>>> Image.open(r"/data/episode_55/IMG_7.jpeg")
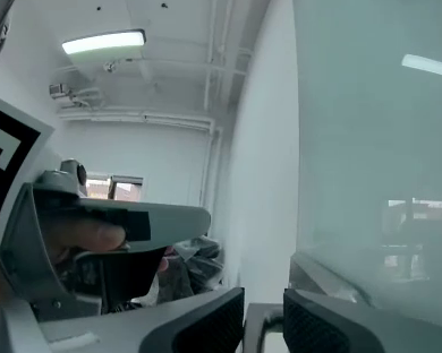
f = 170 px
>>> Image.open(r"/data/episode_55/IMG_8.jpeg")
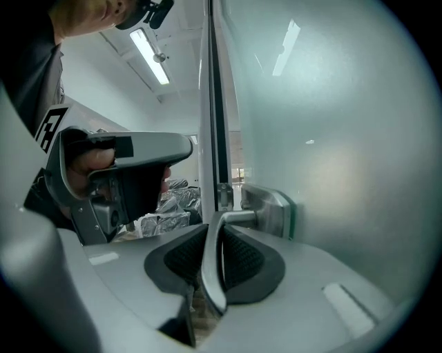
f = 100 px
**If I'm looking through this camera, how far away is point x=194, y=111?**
3.03 metres

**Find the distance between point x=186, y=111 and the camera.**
3.04 metres

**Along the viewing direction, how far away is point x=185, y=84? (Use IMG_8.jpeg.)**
2.50 metres

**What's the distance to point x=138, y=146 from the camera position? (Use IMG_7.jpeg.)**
3.53 metres

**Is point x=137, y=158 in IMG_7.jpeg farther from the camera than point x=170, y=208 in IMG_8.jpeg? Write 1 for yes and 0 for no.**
1

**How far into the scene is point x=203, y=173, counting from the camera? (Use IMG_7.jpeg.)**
3.40 metres

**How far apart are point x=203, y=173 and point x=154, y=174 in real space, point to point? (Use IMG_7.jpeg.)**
0.96 metres

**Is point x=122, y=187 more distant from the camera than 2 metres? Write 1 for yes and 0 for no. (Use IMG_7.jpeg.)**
1

